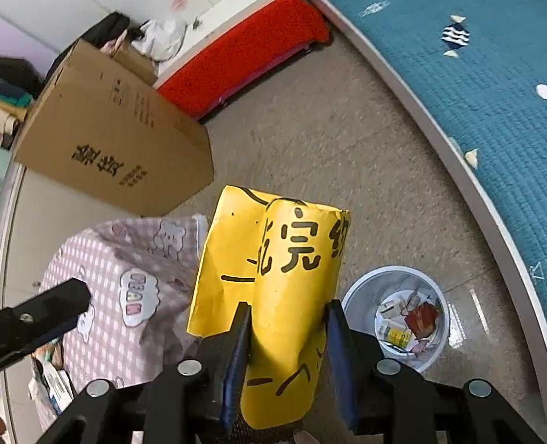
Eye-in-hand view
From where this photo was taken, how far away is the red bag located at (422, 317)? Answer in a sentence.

Relative to the camera, the red bag located at (422, 317) sits at a depth of 69.2 centimeters.

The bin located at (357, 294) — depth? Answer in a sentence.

As far as I can tell, the bin located at (357, 294) is 66.6 centimeters from the camera.

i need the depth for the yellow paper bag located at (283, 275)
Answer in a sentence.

The distance from the camera to the yellow paper bag located at (283, 275) comes out to 9.8 centimeters.

